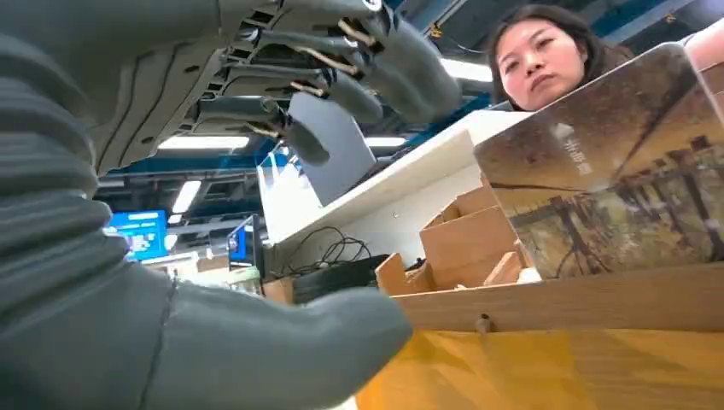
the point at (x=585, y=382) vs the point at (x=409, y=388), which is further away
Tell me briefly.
Looks like the point at (x=409, y=388).
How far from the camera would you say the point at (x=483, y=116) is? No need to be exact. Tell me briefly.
The point at (x=483, y=116) sits about 48 centimeters away.
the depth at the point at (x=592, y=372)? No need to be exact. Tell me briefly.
Roughly 10 centimeters from the viewpoint.
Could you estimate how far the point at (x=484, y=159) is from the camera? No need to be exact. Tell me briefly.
Maybe 11 centimeters.
